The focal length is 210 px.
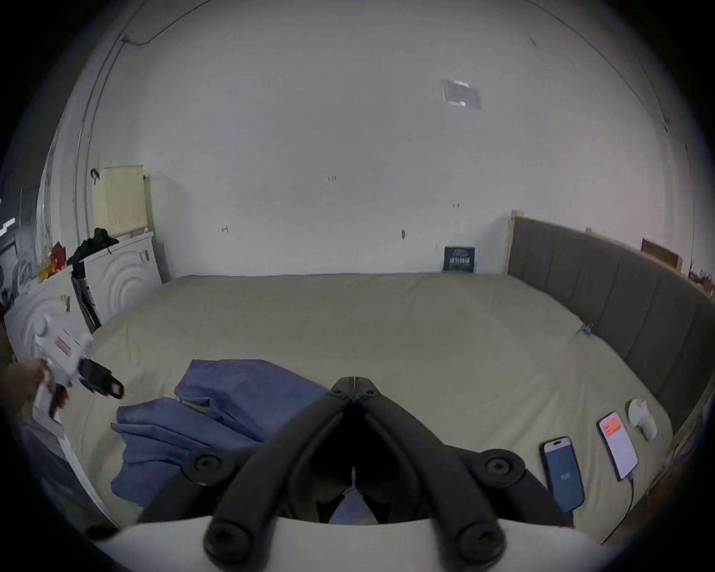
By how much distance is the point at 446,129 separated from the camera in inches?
31.01

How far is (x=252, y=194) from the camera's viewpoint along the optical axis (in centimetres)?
94.6

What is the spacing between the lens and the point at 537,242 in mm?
682

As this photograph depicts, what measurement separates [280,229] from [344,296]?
0.528 meters

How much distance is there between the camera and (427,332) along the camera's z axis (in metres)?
0.533

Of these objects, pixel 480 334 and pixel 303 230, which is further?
pixel 303 230

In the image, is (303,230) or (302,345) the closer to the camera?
(302,345)

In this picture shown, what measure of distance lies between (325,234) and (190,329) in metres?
0.730

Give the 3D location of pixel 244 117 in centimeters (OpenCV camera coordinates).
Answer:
(-60.0, -89.3, 77.3)

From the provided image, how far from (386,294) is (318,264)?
0.449 metres

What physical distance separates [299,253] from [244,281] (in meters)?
0.322

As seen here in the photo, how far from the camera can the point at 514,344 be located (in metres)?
0.432

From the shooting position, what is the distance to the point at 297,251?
1.055 meters

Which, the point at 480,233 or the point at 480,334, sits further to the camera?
the point at 480,233

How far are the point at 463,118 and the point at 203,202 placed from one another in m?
1.486

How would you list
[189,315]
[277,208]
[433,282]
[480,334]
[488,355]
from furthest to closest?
1. [277,208]
2. [433,282]
3. [189,315]
4. [480,334]
5. [488,355]

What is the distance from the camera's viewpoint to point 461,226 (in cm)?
97.2

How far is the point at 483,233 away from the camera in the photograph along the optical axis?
975 millimetres

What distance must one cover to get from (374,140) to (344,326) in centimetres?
83.8

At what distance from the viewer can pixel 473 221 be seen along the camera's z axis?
0.956 meters

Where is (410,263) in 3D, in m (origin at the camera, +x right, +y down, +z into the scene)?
(0.268, -0.119, 1.058)

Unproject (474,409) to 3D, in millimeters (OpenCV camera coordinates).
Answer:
(209, 219, 300)

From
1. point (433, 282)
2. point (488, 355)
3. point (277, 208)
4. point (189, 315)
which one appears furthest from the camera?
point (277, 208)
